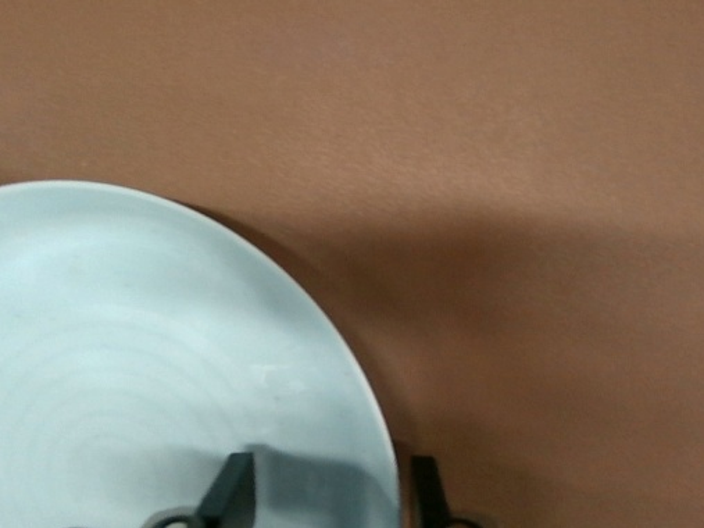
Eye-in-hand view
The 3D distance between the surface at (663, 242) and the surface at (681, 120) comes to 1.3 inches.
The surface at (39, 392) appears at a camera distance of 6.4 inches.
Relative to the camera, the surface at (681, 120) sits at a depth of 5.5 inches.
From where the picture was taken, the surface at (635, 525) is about 5.8 inches away.
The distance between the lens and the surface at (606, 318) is 5.8 inches.
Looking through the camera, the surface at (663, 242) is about 5.6 inches away.
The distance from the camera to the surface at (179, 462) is 6.3 inches.
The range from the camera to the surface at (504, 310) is 5.9 inches.
